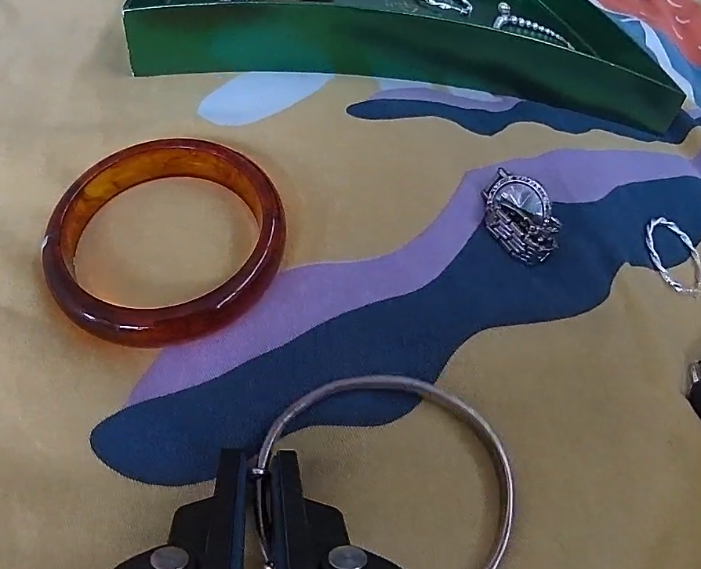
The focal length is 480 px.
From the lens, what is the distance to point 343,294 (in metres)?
0.138

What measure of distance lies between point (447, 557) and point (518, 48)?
0.679ft

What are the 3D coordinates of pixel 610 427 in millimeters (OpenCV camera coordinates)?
(81, 40, 127)

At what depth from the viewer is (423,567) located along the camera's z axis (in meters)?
0.100

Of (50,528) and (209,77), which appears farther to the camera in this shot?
(209,77)

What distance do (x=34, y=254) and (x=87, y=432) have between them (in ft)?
0.209

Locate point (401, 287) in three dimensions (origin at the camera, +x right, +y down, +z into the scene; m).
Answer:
(0.015, 0.001, 0.141)

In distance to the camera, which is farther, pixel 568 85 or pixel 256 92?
pixel 568 85

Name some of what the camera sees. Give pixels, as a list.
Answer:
- thin silver bangle [478, 428]

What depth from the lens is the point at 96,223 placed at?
0.140m

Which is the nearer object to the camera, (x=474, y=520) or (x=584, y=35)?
(x=474, y=520)

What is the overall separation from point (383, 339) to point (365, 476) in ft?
0.124

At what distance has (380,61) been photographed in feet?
0.657

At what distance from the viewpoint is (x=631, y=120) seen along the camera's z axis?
9.15 inches

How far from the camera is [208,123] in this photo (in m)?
0.169

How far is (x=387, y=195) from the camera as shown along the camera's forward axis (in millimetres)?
159

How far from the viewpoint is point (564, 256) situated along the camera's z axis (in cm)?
15.9

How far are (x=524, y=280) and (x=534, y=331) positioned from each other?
18 millimetres
